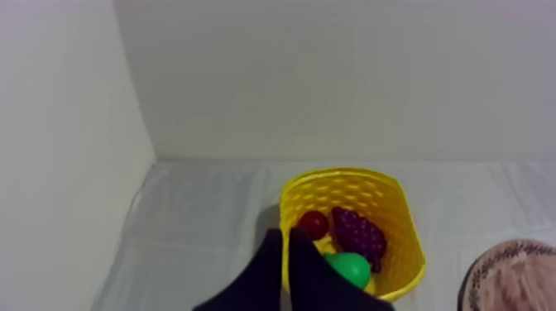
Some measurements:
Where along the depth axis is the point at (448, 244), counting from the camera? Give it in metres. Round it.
0.50 metres.
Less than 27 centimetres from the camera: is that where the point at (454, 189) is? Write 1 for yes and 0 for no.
0
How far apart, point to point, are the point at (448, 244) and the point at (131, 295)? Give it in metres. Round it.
0.56 metres.
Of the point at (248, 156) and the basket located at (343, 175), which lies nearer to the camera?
The basket located at (343, 175).
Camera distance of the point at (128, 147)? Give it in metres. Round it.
0.61 metres.
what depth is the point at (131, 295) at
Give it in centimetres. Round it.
47 centimetres.
